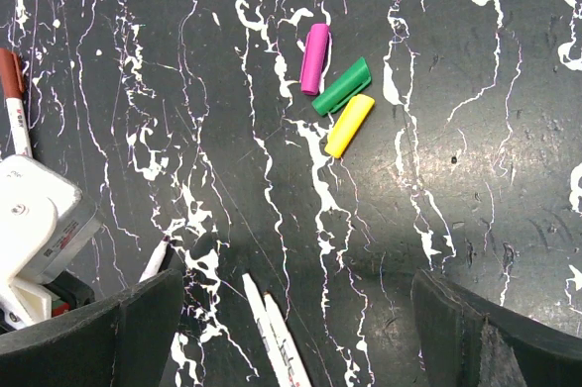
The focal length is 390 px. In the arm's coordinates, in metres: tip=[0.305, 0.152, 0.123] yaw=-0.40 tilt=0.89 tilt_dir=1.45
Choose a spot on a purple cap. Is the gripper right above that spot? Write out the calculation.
Purple cap: at (320, 32)
Going straight down, the gripper lands at: (354, 253)
Error right in the picture ≈ -0.020 m
Error up in the picture ≈ 0.139 m
Picture right, in the arm's axes = (cos(yaw), sin(yaw)) = (cos(-0.40), sin(-0.40)) = (0.921, -0.389)
Picture up, in the arm's axes = (-sin(yaw), cos(yaw)) = (0.389, 0.921)
Move = error right × picture right + error up × picture up = -0.020 × (0.921, -0.389) + 0.139 × (0.389, 0.921) = (0.036, 0.136) m
Target = tip + move = (0.305, 0.152) + (0.036, 0.136) = (0.341, 0.288) m
Length of the move = √(0.036² + 0.136²) = 0.141 m
Lined up (within 0.02 m)? 0.141 ≥ 0.02, so no
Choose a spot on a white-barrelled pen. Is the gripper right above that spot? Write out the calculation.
White-barrelled pen: at (302, 385)
Going straight down, the gripper lands at: (354, 253)
Error right in the picture ≈ -0.033 m
Error up in the picture ≈ -0.088 m
Picture right, in the arm's axes = (cos(yaw), sin(yaw)) = (cos(-0.40), sin(-0.40)) = (0.921, -0.389)
Picture up, in the arm's axes = (-sin(yaw), cos(yaw)) = (0.389, 0.921)
Move = error right × picture right + error up × picture up = -0.033 × (0.921, -0.389) + (-0.088) × (0.389, 0.921) = (-0.065, -0.068) m
Target = tip + move = (0.305, 0.152) + (-0.065, -0.068) = (0.240, 0.084) m
Length of the move = √((-0.065)² + (-0.068)²) = 0.094 m
Lined up (within 0.02 m)? 0.094 ≥ 0.02, so no
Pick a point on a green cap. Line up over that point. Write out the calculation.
Green cap: at (355, 78)
Going straight down, the gripper lands at: (354, 253)
Error right in the picture ≈ 0.002 m
Error up in the picture ≈ 0.108 m
Picture right, in the arm's axes = (cos(yaw), sin(yaw)) = (cos(-0.40), sin(-0.40)) = (0.921, -0.389)
Picture up, in the arm's axes = (-sin(yaw), cos(yaw)) = (0.389, 0.921)
Move = error right × picture right + error up × picture up = 0.002 × (0.921, -0.389) + 0.108 × (0.389, 0.921) = (0.044, 0.099) m
Target = tip + move = (0.305, 0.152) + (0.044, 0.099) = (0.349, 0.251) m
Length of the move = √(0.044² + 0.099²) = 0.108 m
Already lined up (within 0.02 m)? 0.108 ≥ 0.02, so no
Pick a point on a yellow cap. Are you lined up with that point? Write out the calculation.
Yellow cap: at (358, 108)
Going straight down, the gripper lands at: (354, 253)
Error right in the picture ≈ 0.004 m
Error up in the picture ≈ 0.090 m
Picture right, in the arm's axes = (cos(yaw), sin(yaw)) = (cos(-0.40), sin(-0.40)) = (0.921, -0.389)
Picture up, in the arm's axes = (-sin(yaw), cos(yaw)) = (0.389, 0.921)
Move = error right × picture right + error up × picture up = 0.004 × (0.921, -0.389) + 0.090 × (0.389, 0.921) = (0.039, 0.081) m
Target = tip + move = (0.305, 0.152) + (0.039, 0.081) = (0.344, 0.233) m
Length of the move = √(0.039² + 0.081²) = 0.090 m
Lined up (within 0.02 m)? 0.090 ≥ 0.02, so no
